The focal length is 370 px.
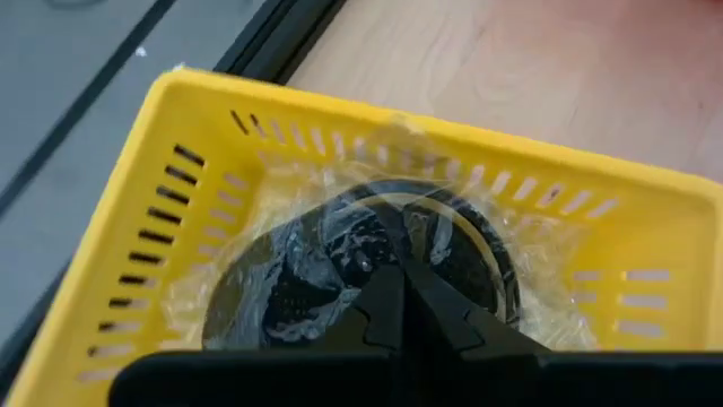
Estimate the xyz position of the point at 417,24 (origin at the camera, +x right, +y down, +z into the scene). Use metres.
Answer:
(0.024, -0.082, 0.163)

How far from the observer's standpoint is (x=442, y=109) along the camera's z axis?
5.97 inches

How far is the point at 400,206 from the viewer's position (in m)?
0.105

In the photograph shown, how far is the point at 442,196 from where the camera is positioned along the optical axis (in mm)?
105

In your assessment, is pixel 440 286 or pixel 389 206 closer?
pixel 440 286

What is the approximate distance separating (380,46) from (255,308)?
12.1 cm

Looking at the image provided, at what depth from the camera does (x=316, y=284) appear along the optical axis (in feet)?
0.338

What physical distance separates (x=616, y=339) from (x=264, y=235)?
4.37 inches

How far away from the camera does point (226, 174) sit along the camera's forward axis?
13.8cm

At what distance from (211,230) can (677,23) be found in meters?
0.205

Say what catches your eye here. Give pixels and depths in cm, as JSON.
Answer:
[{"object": "yellow basket", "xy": [158, 170], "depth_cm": 11.1}]

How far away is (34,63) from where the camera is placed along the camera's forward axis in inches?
39.68

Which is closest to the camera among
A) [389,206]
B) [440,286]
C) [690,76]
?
[440,286]

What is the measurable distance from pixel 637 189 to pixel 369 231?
7.0 centimetres

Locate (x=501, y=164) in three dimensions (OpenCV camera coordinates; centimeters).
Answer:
(3.8, -1.2, 10.0)

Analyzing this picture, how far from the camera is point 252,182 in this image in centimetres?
15.0

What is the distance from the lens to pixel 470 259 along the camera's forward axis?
101mm

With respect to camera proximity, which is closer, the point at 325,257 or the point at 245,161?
the point at 325,257
